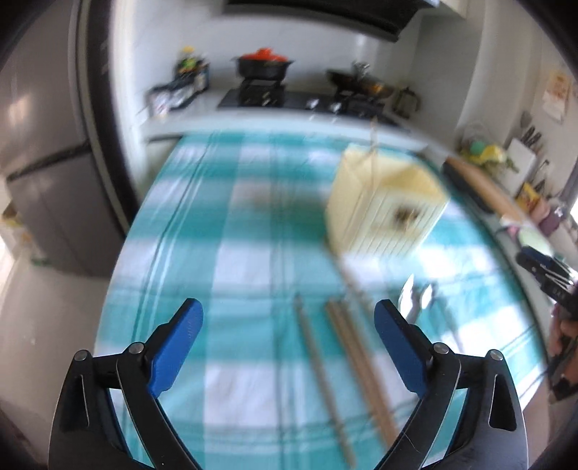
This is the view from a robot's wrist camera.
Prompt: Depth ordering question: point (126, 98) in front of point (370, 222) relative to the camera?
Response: no

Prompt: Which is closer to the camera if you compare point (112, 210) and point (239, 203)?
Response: point (239, 203)

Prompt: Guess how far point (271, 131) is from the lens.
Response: 630 millimetres

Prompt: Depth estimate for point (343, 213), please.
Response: 314 millimetres

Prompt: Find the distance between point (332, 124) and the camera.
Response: 635 millimetres

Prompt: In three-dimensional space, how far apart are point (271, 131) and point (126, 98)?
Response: 465 millimetres

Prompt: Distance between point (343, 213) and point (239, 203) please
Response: 190 millimetres

